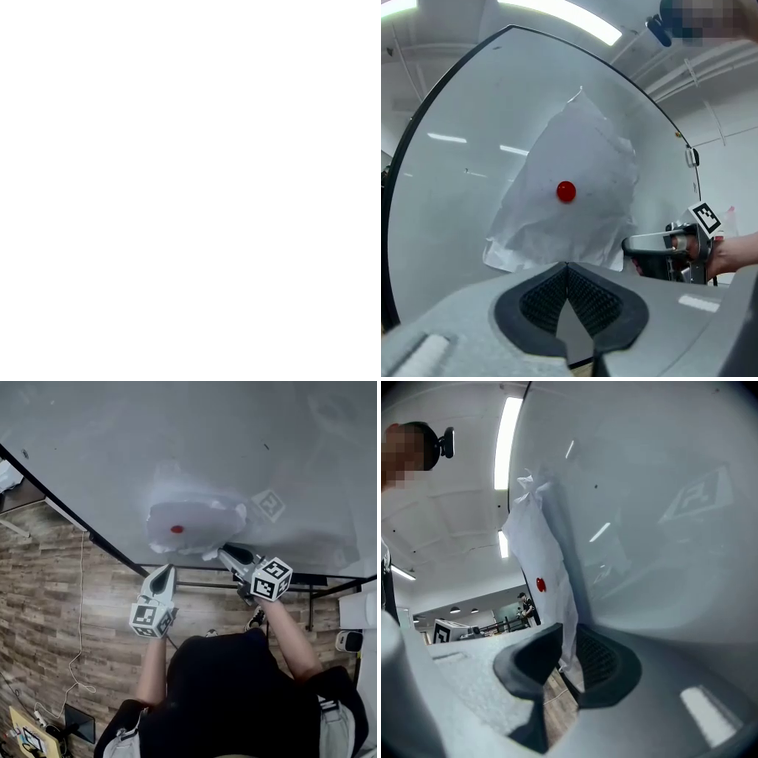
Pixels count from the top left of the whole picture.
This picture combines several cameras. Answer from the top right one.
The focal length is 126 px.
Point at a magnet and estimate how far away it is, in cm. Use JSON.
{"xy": [565, 191], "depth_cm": 18.5}
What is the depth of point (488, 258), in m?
0.13
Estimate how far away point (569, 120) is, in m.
0.21
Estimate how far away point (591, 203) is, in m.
0.20
